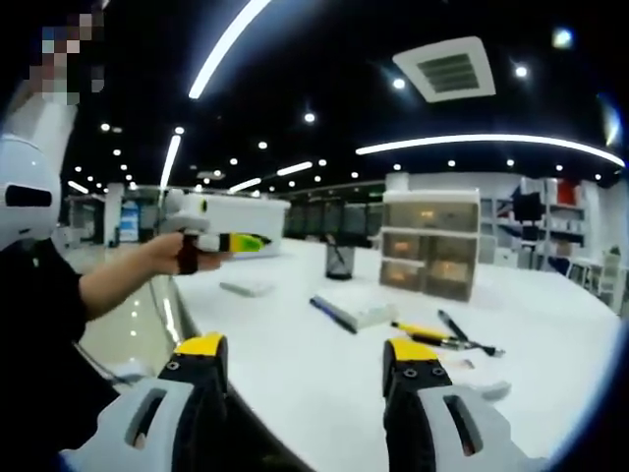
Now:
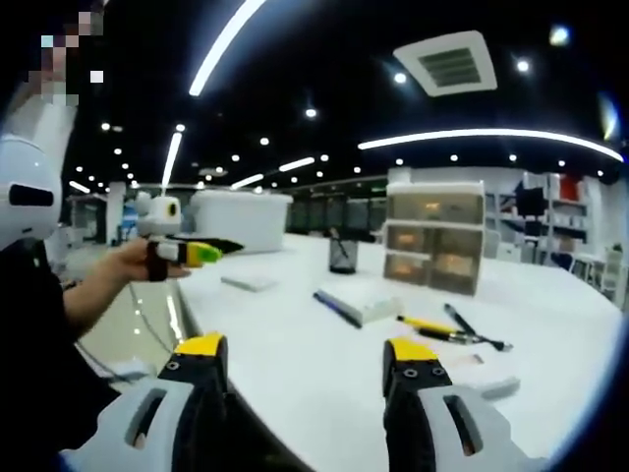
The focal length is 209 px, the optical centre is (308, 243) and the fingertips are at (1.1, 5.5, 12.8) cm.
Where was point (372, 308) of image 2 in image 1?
[368, 314]
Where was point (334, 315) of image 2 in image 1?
[330, 320]
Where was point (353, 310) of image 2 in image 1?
[348, 316]
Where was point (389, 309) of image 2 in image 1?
[384, 315]
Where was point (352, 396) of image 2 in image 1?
[350, 398]
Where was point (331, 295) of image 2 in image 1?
[327, 301]
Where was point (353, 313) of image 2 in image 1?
[348, 318]
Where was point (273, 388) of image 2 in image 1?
[272, 390]
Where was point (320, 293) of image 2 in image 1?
[317, 299]
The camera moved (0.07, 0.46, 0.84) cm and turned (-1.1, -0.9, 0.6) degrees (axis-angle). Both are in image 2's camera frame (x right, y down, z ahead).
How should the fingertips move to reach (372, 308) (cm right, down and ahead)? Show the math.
In image 1: (368, 314)
Lens distortion: small
Without the rotation = (368, 314) rotated by (1.1, 0.9, -0.6) degrees = (372, 309)
Parallax in y = 309 - 308 = 1 px, too small to triangulate
Estimated depth ~ 27.8 cm
Right of the camera ~ 9.2 cm
Down from the camera ~ 9.3 cm
Offset = (right, down, depth) - fingertips = (9.2, 9.3, 27.8) - (1.1, 5.5, 12.8) = (8.1, 3.8, 15.0) cm
Between the fingers? no
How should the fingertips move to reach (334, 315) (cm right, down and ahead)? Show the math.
In image 1: (330, 320)
Lens distortion: small
Without the rotation = (330, 320) rotated by (1.1, 0.9, -0.6) degrees = (334, 315)
Parallax in x = 334 - 334 = 0 px, too small to triangulate
Estimated depth ~ 29.4 cm
Right of the camera ~ 3.8 cm
Down from the camera ~ 10.7 cm
Offset = (right, down, depth) - fingertips = (3.8, 10.7, 29.4) - (1.1, 5.5, 12.8) = (2.7, 5.2, 16.6) cm
Between the fingers? no
